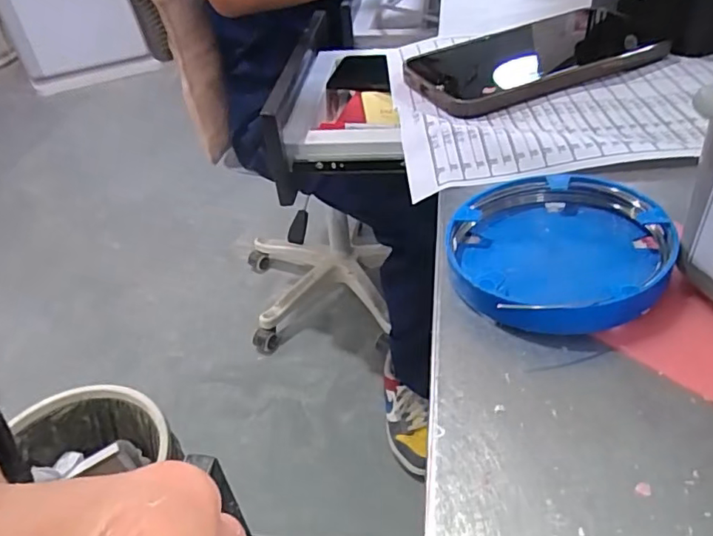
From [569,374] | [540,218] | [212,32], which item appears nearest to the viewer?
[569,374]

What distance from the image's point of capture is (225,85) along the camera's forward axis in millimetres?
976

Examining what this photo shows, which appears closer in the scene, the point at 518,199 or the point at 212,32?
the point at 518,199

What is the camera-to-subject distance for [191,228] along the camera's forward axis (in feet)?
5.882

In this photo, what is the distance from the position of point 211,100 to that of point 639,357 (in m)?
0.978

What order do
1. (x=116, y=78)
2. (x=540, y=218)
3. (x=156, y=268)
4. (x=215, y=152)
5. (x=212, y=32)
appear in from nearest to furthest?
(x=540, y=218)
(x=212, y=32)
(x=215, y=152)
(x=156, y=268)
(x=116, y=78)

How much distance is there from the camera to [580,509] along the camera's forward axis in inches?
5.46

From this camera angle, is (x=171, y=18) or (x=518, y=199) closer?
(x=518, y=199)

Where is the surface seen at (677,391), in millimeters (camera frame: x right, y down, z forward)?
(95, 37, 161)

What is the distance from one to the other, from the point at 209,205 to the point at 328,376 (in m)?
0.807

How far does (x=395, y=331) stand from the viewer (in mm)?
989

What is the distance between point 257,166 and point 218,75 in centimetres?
16.6

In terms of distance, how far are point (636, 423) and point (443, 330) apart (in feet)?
0.217

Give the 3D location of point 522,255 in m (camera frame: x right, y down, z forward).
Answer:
(0.065, -0.004, 0.214)

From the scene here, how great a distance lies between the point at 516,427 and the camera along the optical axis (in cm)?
15.9

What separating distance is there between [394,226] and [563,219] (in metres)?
0.616

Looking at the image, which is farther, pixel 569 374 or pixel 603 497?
pixel 569 374

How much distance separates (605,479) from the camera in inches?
5.63

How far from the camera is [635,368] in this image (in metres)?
0.168

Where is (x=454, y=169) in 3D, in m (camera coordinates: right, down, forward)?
(0.048, -0.047, 0.269)

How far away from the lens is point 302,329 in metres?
1.355

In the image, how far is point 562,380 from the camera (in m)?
0.170

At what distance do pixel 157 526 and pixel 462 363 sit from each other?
4.13 inches
